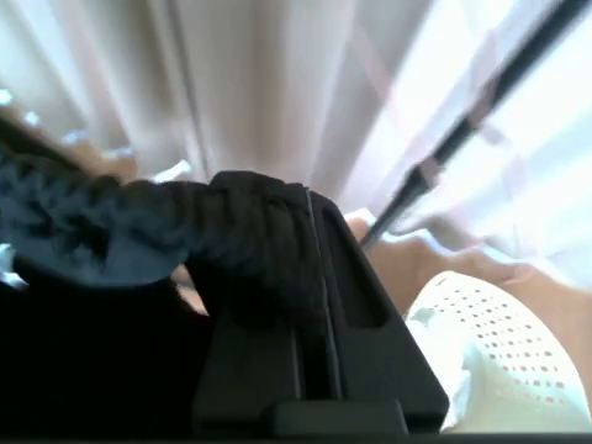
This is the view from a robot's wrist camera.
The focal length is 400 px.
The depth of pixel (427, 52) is 67 centimeters.
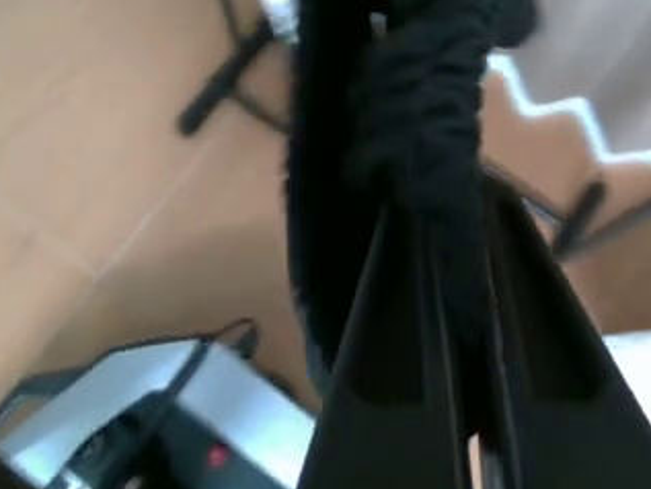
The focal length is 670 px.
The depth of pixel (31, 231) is 139 centimeters.
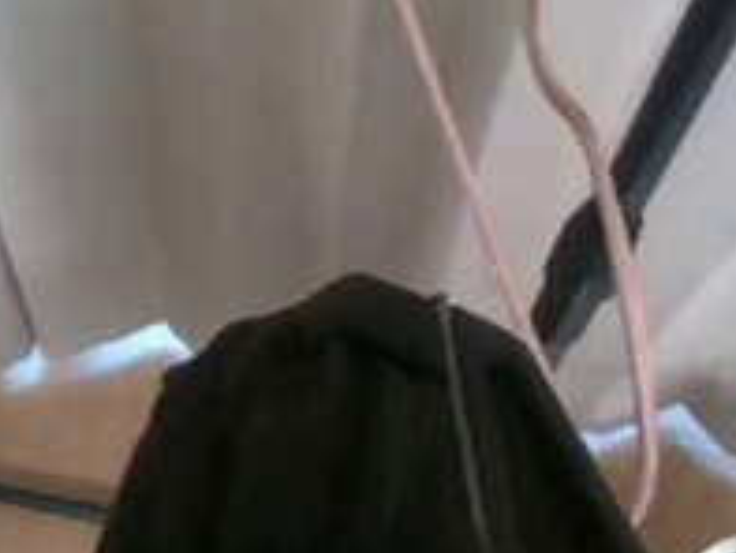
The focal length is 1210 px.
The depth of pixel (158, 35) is 93 centimeters.
